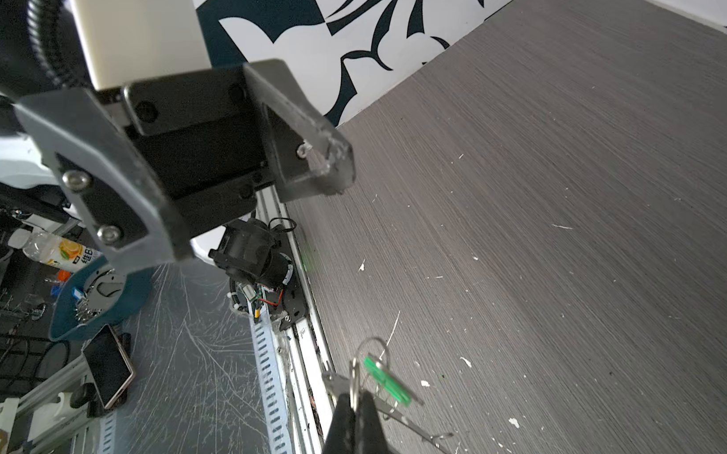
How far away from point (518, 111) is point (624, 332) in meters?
0.34

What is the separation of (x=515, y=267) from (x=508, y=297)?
0.04 metres

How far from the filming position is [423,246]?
474 millimetres

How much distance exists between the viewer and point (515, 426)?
0.34 metres

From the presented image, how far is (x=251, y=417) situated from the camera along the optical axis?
0.45 metres

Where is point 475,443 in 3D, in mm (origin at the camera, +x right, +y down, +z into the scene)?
(130, 237, 342)

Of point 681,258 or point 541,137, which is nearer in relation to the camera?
point 681,258

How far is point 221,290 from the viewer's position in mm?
589

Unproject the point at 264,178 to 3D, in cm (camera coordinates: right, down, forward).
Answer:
(-5.5, -2.5, 16.4)

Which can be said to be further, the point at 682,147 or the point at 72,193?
the point at 682,147

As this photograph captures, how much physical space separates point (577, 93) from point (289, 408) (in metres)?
0.64

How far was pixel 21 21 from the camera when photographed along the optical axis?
142mm

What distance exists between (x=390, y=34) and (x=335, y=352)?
0.61 m

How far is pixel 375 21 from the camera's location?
0.62 metres

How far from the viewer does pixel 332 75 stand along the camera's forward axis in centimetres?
66.2

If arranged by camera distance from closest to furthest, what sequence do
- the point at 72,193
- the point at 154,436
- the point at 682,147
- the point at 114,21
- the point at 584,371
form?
the point at 72,193 < the point at 114,21 < the point at 584,371 < the point at 682,147 < the point at 154,436

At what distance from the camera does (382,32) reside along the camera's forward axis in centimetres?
64.2

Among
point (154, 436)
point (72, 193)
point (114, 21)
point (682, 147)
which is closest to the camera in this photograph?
point (72, 193)

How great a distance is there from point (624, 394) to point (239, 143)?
16.90 inches

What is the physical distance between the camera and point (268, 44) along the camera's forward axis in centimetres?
57.2

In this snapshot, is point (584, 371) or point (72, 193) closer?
point (72, 193)

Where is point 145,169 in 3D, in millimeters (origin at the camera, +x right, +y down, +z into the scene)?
(-63, -15, 84)

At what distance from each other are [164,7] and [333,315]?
0.42 m
